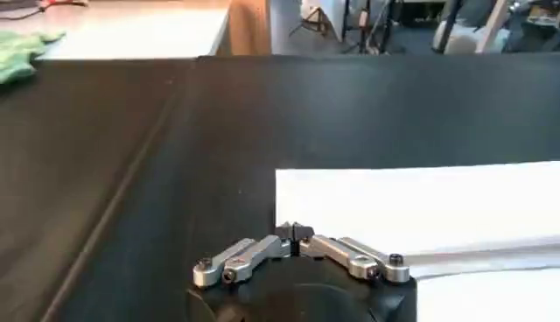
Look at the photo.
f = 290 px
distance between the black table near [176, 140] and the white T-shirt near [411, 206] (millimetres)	291
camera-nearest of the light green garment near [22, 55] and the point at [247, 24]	light green garment near [22, 55]
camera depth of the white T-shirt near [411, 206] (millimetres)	277
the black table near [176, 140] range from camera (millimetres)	380
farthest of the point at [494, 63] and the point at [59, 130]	point at [494, 63]
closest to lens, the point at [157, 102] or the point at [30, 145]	point at [30, 145]
